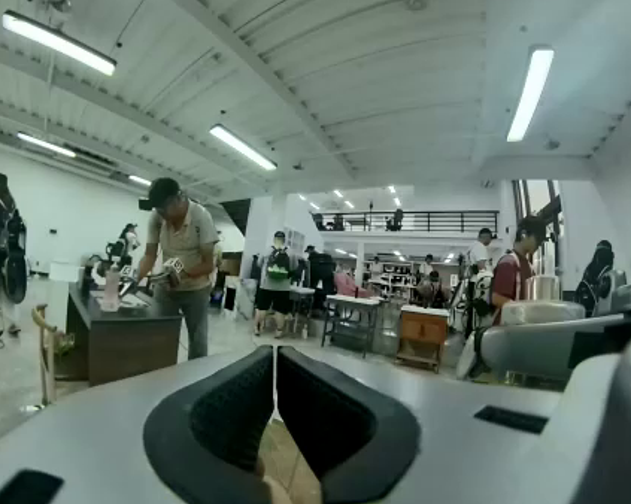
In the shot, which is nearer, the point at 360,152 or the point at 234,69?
the point at 234,69

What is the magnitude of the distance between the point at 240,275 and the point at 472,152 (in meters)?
4.643

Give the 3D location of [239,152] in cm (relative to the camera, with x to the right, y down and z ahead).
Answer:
(-122.8, -165.6, 337.2)

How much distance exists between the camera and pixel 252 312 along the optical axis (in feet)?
13.648

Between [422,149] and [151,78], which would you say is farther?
[422,149]

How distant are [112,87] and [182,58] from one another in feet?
3.781

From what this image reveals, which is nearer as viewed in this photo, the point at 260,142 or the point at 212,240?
the point at 212,240

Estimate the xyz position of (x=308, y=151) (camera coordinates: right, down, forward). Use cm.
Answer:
(-8.2, -154.2, 326.5)

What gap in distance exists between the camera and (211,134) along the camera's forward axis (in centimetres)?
284.4

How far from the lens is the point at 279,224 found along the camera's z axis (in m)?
4.356

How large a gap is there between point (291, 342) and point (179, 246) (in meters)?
2.395

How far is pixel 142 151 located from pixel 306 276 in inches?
156.80

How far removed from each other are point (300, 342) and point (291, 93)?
3.263 meters

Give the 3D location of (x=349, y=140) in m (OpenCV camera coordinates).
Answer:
(0.507, -1.510, 2.908)

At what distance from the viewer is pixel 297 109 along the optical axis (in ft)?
7.014

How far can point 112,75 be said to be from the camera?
55.98 inches

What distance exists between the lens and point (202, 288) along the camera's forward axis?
59.46 inches

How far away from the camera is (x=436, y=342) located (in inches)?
105.66

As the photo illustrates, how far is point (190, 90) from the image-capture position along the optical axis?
189.2 centimetres

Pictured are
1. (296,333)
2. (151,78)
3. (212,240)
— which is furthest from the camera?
(296,333)

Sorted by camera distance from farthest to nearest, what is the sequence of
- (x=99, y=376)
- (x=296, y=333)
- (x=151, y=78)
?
(x=296, y=333), (x=151, y=78), (x=99, y=376)

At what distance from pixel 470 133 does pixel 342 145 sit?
1677mm

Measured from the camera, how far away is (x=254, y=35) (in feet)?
4.319
